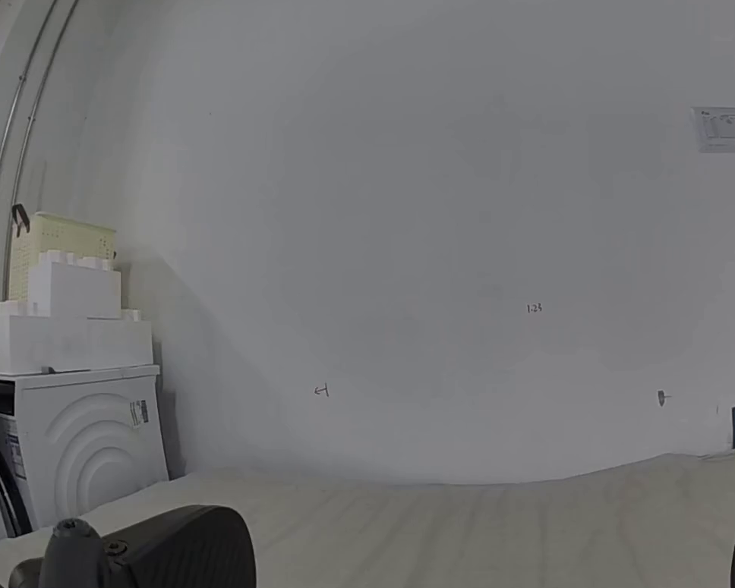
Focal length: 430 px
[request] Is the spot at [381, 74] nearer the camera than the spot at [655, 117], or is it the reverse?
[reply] the spot at [655, 117]
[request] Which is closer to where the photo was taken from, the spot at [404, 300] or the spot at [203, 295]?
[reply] the spot at [404, 300]
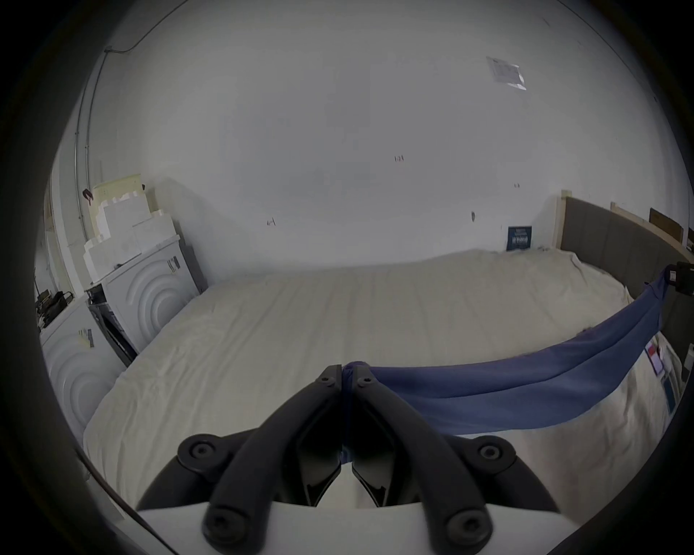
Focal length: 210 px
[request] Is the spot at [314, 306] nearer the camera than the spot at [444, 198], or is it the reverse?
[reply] the spot at [314, 306]
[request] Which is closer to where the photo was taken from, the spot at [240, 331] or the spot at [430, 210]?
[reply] the spot at [240, 331]
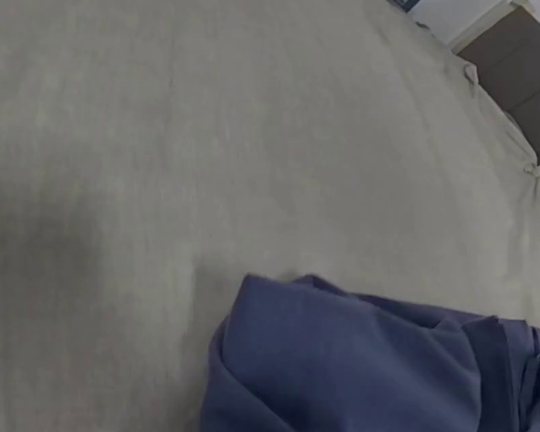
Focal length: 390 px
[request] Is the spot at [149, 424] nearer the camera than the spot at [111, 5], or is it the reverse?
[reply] the spot at [149, 424]
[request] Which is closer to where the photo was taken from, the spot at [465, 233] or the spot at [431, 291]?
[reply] the spot at [431, 291]
